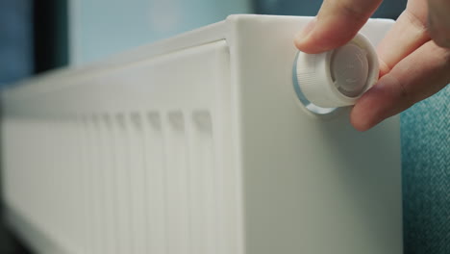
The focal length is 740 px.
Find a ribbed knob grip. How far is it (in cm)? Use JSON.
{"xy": [337, 73], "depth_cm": 33.7}
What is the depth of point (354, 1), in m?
0.312
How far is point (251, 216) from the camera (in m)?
0.342
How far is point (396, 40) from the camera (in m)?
0.364
